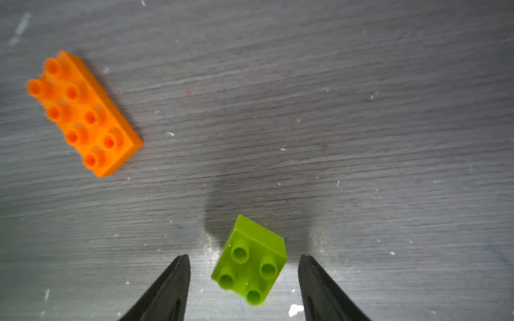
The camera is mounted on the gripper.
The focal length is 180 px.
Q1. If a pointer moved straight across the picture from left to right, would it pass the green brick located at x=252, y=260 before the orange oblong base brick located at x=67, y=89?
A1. No

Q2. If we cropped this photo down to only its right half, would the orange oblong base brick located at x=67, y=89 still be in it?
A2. No

